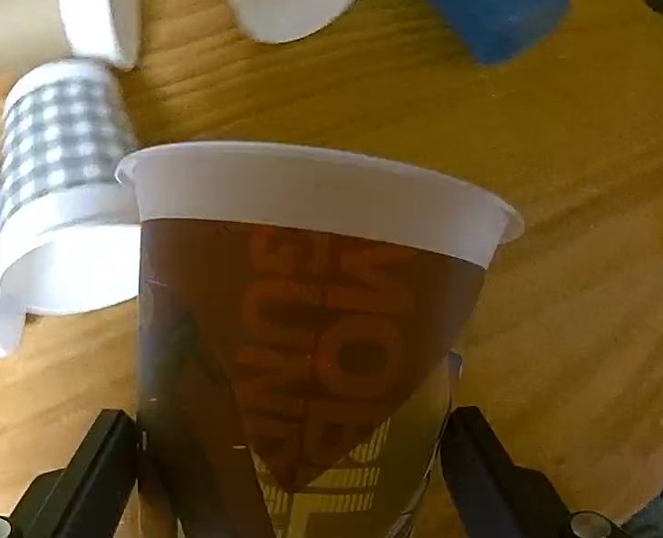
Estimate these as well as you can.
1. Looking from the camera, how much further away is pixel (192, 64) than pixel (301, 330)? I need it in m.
about 0.175 metres
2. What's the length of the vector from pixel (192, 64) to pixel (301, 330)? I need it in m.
about 0.218 metres
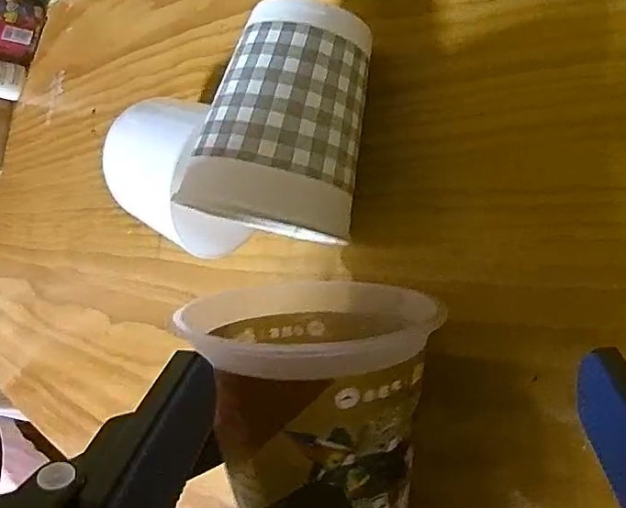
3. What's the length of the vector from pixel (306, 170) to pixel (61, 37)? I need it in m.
about 0.442 metres
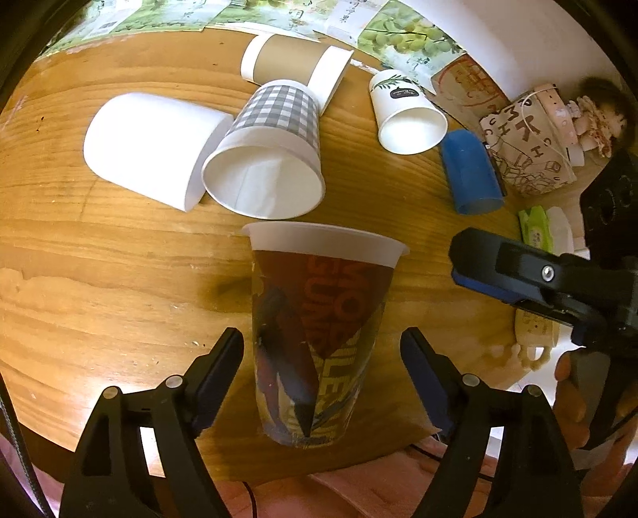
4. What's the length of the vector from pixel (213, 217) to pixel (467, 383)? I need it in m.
about 0.168 metres
